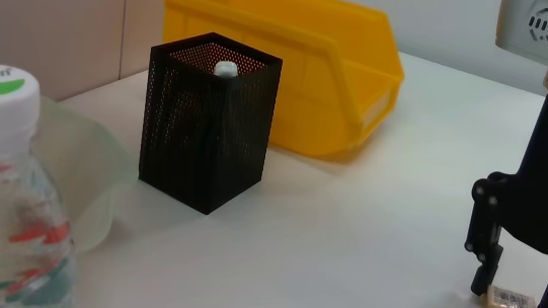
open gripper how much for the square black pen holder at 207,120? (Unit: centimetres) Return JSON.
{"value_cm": 9.9}
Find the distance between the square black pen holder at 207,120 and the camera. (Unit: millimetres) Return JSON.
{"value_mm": 434}
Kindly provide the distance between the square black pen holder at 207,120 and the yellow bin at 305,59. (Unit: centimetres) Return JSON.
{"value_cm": 12.3}
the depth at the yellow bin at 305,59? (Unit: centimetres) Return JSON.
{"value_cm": 52.7}
